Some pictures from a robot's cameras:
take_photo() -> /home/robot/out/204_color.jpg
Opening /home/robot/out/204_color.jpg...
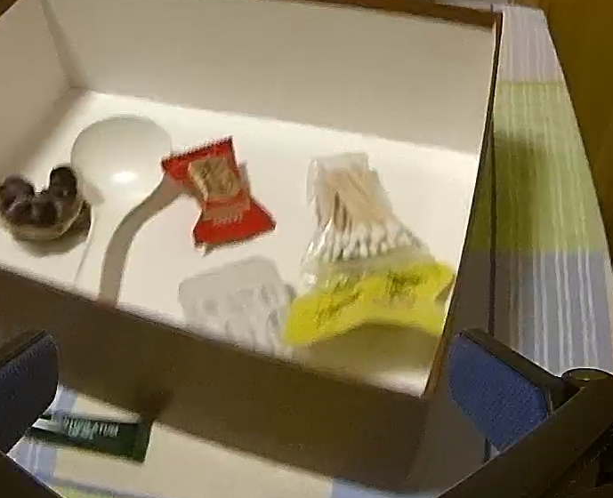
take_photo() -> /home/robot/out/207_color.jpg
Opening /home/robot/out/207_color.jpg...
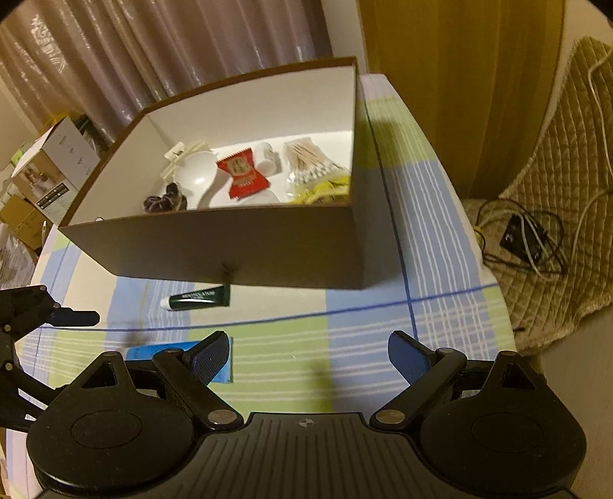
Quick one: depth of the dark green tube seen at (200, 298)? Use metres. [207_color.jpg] Roughly 0.282 meters
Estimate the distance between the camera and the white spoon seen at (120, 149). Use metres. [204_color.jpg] Roughly 0.431 meters
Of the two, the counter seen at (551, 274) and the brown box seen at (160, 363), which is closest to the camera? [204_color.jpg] The brown box
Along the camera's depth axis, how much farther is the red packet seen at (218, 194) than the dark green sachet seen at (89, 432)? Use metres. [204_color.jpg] Roughly 0.070 meters
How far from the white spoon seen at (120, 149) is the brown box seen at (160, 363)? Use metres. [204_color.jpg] Roughly 0.211 meters
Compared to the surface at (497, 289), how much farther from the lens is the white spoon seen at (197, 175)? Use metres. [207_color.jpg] Roughly 0.143 meters
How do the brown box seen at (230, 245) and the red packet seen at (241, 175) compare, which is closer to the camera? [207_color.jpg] The brown box
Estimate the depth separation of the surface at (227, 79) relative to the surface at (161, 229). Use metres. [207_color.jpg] Roughly 0.104 meters
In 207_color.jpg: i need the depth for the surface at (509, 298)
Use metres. Roughly 0.506 meters
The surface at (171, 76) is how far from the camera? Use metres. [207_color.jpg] Roughly 1.080 meters
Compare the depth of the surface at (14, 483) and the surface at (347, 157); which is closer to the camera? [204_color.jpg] The surface at (14, 483)
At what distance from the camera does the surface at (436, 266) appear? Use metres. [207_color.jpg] Roughly 0.251 meters
